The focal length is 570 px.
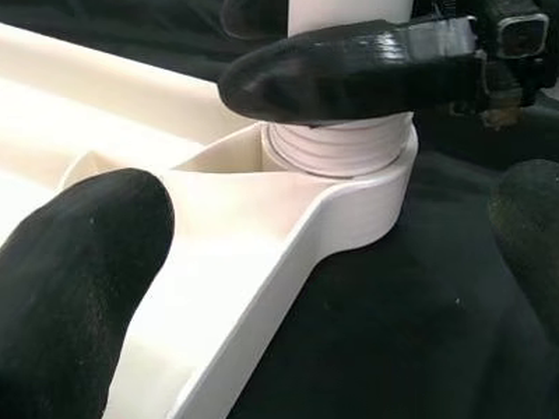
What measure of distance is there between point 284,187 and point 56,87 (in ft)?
0.425

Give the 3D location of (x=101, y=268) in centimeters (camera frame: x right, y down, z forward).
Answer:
(-2.3, 0.8, 7.4)

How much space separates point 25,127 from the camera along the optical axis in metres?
0.238

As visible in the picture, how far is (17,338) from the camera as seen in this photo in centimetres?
6.0

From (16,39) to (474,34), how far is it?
0.653 ft

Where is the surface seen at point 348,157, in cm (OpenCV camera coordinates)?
(2.2, -1.7, 17.8)

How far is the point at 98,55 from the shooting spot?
0.237m

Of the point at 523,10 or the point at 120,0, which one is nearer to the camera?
the point at 523,10

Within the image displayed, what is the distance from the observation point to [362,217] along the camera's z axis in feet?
0.624

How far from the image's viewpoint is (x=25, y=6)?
30.8 cm

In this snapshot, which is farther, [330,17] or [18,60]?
[18,60]

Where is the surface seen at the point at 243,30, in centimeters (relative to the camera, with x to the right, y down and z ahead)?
(-1.4, -7.3, 22.6)

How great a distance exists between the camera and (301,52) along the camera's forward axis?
0.493 feet

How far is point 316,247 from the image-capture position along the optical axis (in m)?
0.188

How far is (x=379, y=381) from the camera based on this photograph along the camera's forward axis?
0.541 ft

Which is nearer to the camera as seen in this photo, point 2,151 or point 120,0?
point 2,151

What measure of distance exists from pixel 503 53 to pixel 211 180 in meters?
0.095

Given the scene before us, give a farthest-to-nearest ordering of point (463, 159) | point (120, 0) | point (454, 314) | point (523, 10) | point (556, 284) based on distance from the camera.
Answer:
point (120, 0) > point (463, 159) > point (454, 314) > point (523, 10) > point (556, 284)

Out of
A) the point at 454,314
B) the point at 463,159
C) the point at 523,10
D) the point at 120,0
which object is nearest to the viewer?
the point at 523,10

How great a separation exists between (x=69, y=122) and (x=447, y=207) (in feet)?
0.526

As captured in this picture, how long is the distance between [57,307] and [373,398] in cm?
11.7

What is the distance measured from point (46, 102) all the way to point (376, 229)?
0.157 m

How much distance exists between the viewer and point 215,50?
288 millimetres
